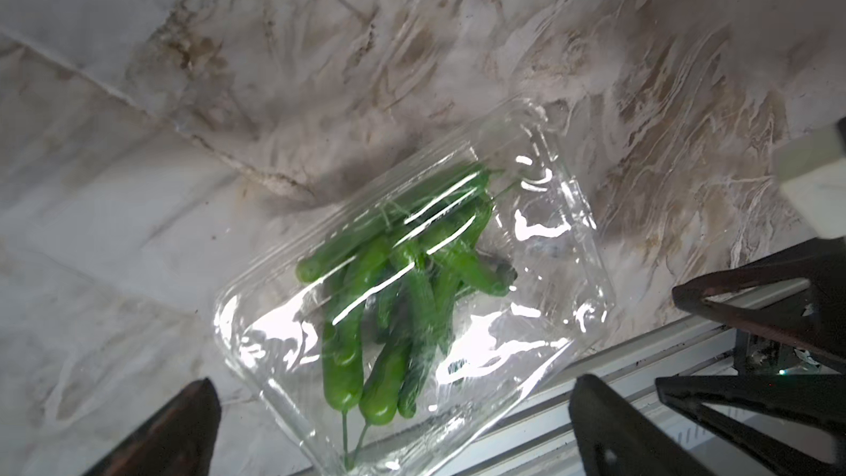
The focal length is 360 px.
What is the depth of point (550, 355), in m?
0.28
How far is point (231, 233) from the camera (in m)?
0.19
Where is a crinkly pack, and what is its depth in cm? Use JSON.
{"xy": [545, 302], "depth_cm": 26.9}
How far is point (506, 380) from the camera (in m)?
0.27
